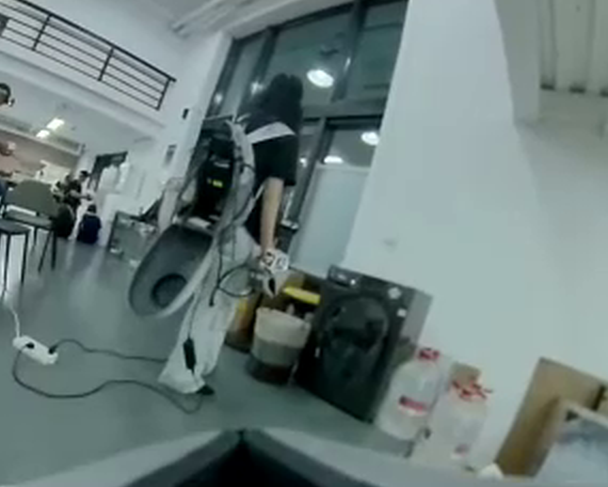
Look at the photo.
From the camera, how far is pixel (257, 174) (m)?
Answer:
It's 1.384 m away.
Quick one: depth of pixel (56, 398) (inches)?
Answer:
Around 35.3 in.
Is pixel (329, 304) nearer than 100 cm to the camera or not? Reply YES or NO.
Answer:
NO
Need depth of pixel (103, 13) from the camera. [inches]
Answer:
Estimated at 171.8 in.
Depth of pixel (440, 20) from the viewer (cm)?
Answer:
About 297.2 cm.
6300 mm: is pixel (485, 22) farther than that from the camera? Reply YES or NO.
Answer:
NO
